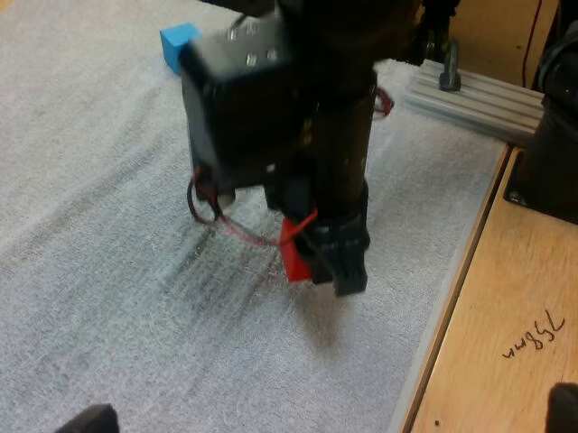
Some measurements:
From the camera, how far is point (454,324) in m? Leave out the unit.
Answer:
0.434
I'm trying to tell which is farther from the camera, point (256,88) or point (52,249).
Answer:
point (52,249)
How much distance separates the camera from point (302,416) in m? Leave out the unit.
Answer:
0.379
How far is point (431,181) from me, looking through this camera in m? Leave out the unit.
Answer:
0.541
